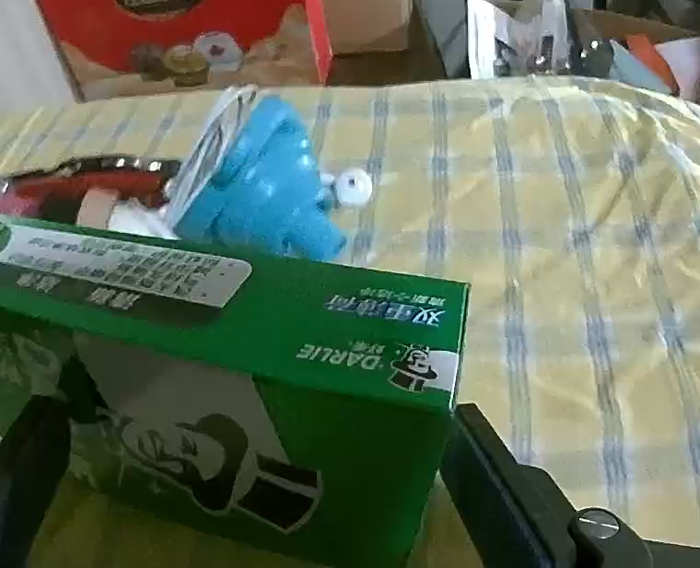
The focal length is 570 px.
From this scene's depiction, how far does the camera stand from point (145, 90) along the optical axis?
24.78 inches

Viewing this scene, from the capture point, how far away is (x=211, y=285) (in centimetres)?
10.8

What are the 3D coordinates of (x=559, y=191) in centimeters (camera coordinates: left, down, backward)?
(-8.7, -3.7, -22.1)

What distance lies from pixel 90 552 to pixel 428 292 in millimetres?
122

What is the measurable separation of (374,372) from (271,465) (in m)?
0.030

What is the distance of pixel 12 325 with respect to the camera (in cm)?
10.1

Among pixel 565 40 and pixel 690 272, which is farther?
pixel 565 40

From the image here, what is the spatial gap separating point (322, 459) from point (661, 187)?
0.192 meters

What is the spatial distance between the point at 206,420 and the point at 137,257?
0.129 feet

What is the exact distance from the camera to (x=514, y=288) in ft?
0.629

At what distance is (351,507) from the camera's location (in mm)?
108

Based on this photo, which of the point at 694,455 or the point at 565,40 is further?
the point at 565,40

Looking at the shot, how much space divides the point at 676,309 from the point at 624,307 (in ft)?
0.068

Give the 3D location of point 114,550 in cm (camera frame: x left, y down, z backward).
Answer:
(6.5, 7.9, -14.1)

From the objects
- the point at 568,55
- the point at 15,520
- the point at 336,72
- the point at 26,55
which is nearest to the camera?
the point at 15,520

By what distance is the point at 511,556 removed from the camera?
0.269 feet

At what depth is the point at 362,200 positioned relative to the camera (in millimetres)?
225

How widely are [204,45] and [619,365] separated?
0.562 metres

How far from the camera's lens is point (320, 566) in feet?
0.449

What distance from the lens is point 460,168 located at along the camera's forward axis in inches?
9.31

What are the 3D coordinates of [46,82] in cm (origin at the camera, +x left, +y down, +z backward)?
(31.1, -21.1, -50.4)

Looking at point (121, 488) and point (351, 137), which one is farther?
point (351, 137)

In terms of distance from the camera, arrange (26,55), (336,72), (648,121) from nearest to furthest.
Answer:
1. (648,121)
2. (26,55)
3. (336,72)
